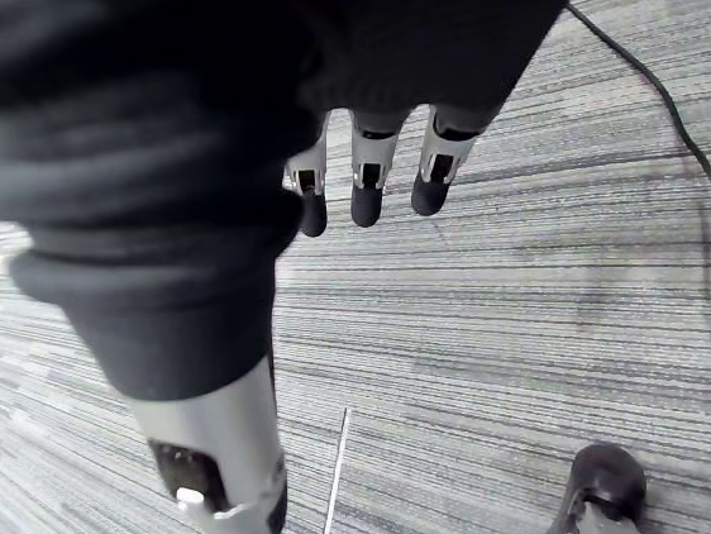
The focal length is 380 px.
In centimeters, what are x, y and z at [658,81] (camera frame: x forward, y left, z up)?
(45.9, -36.0, 22.1)

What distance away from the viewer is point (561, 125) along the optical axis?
19.70 inches

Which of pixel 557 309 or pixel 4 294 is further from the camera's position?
pixel 4 294

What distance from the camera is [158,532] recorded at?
0.60m

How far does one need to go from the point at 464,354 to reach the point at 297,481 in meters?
0.29

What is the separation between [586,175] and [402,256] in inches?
9.66

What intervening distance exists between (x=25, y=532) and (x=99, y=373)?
0.36 meters

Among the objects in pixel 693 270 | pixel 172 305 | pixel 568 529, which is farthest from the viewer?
pixel 693 270

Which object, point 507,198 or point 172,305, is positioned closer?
point 172,305

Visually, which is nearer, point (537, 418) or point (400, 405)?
point (537, 418)

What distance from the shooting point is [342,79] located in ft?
0.22

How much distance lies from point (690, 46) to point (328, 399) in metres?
0.63

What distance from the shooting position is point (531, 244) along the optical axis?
470 mm

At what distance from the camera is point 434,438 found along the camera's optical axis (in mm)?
451

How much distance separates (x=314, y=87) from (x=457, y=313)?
0.45 m

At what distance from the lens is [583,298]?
0.43 m

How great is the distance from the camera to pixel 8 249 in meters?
1.31

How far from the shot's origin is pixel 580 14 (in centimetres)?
54.0

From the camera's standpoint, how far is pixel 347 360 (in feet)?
1.78

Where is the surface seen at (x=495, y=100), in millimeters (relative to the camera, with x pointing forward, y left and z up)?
(88, -32, 38)

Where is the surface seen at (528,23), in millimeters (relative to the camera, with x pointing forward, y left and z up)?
(65, -29, 41)

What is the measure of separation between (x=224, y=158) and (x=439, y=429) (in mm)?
468

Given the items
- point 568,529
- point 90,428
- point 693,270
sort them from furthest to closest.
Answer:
1. point 90,428
2. point 693,270
3. point 568,529
